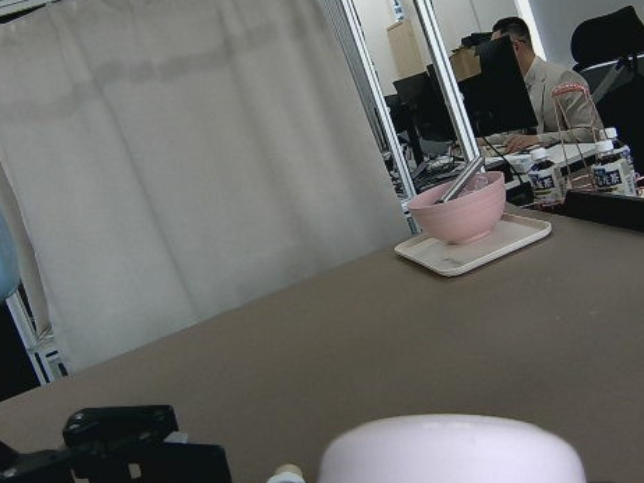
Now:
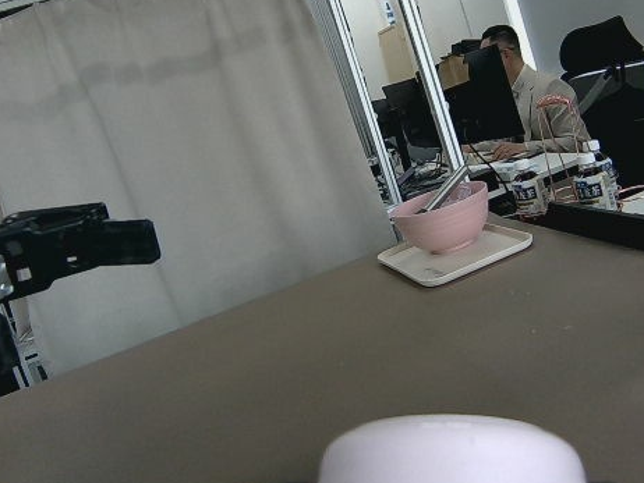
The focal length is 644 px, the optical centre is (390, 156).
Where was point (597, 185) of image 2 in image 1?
[615, 172]
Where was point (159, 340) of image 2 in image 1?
[179, 335]
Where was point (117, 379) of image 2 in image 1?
[139, 373]
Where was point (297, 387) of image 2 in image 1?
[320, 377]
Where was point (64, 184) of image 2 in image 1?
[80, 182]
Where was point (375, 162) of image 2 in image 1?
[388, 156]
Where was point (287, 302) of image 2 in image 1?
[306, 295]
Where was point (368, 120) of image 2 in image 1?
[381, 114]
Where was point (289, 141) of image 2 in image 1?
[302, 136]
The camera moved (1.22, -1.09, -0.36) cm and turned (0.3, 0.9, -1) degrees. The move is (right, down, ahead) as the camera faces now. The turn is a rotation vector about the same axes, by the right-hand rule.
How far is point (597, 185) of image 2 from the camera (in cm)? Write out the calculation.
Same point in image 1: (615, 172)
Lens distortion: small
Corrected for the turn = (615, 172) rotated by (-0.3, -0.9, 1) degrees = (603, 179)
Disparity in x = 603 − 597 = 6 px, too small to triangulate
Depth ≈ 112.8 cm
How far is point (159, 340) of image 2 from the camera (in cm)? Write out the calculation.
Same point in image 1: (179, 335)
Lens distortion: small
Corrected for the turn = (179, 335) rotated by (-0.3, -0.9, 1) degrees = (164, 336)
Disparity in x = 164 − 159 = 5 px, too small to triangulate
Depth ≈ 126.0 cm
